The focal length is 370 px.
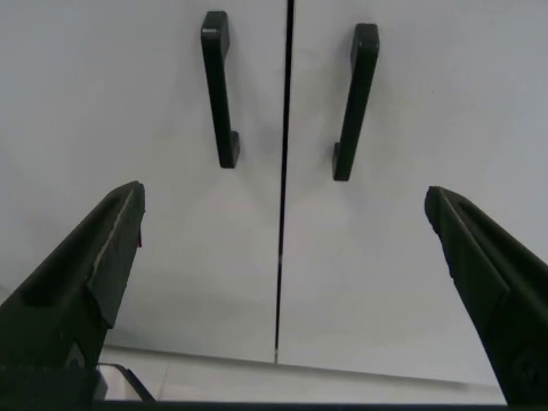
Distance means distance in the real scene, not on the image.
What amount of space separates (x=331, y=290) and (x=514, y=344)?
1.051 ft

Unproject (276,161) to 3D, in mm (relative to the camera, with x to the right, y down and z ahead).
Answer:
(1, -32, 272)

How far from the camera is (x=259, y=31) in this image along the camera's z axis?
0.20 meters

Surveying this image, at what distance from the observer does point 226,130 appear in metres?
0.22

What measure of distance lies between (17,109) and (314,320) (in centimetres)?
36.7

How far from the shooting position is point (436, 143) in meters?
0.25

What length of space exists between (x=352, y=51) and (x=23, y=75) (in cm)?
20.5

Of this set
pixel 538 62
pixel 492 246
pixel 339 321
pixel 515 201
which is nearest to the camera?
pixel 492 246

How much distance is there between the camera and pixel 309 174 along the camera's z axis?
0.28m

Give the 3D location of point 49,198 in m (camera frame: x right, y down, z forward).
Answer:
(-0.203, -0.007, 0.329)

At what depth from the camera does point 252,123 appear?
0.816ft

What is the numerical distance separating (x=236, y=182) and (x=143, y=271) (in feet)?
0.63

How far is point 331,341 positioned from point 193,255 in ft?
0.78

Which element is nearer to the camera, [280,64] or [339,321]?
[280,64]

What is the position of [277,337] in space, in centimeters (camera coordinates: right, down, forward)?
(0.4, 18.2, 51.8)

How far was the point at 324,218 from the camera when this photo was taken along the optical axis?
31.3 centimetres

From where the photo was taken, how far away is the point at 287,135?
25.4 centimetres

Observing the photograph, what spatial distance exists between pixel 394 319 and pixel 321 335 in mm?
100

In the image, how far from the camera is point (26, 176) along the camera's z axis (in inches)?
12.17

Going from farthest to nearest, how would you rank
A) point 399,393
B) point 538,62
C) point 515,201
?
point 399,393 → point 515,201 → point 538,62

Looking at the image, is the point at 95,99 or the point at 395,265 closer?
the point at 95,99

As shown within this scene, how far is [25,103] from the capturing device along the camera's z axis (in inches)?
9.81

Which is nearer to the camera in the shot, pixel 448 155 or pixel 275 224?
pixel 448 155
